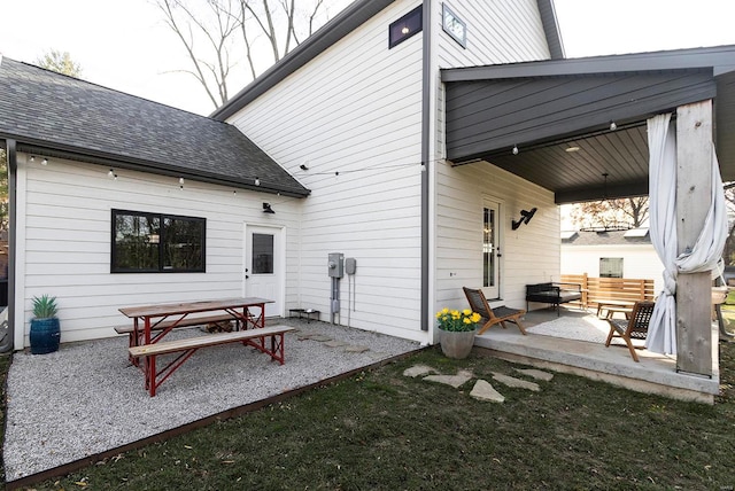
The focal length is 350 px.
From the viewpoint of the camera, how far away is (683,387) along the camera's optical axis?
343cm

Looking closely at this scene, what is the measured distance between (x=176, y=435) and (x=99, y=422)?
678 mm

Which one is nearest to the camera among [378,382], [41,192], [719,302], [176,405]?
[176,405]

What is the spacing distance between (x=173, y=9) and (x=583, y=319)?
17821 mm

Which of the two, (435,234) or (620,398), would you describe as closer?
(620,398)

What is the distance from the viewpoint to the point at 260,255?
733 cm

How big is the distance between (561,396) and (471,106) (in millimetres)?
3917

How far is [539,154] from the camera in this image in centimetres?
591

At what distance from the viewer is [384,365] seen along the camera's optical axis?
4461 mm

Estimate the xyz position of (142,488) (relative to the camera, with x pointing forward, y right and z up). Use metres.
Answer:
(2.07, -1.32, -1.43)

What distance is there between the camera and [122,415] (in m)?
2.91

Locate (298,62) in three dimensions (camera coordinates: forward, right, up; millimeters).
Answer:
(7750, -1531, 4035)

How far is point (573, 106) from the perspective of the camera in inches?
159

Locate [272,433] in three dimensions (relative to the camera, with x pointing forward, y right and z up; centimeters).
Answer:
(273, -74, -146)

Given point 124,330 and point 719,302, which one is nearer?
point 124,330

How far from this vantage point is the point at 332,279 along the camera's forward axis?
6.82 metres

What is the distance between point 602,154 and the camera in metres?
5.69

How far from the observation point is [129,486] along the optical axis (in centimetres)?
208

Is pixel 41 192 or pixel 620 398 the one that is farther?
pixel 41 192

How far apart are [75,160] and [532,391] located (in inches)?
267

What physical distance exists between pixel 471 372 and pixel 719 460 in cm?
214

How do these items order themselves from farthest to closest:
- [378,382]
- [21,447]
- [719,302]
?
[719,302] > [378,382] > [21,447]

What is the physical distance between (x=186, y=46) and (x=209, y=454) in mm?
17236
